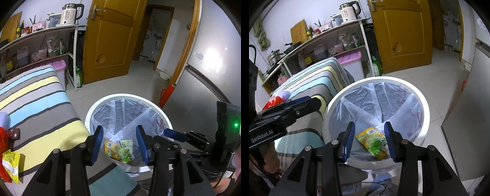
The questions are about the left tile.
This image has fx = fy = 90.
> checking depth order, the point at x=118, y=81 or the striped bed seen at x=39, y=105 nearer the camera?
striped bed seen at x=39, y=105
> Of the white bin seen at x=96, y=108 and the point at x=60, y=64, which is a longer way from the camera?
point at x=60, y=64
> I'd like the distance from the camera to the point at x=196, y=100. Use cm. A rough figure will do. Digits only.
40
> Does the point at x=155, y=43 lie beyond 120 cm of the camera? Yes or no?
yes
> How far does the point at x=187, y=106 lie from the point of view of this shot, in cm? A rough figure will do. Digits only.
45
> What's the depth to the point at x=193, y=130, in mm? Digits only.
439
